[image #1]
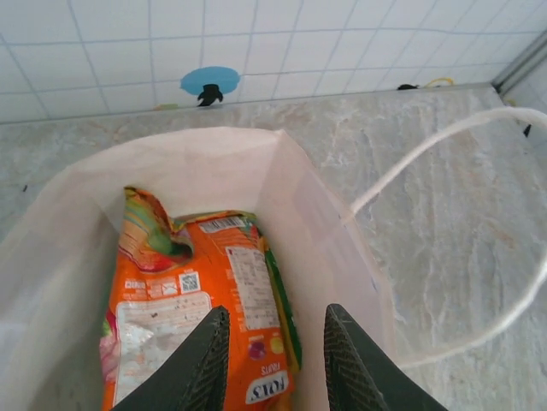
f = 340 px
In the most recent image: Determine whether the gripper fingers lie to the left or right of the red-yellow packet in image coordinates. Right
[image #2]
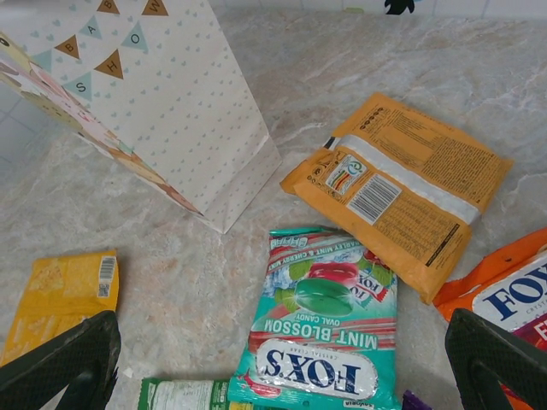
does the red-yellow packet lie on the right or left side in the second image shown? Left
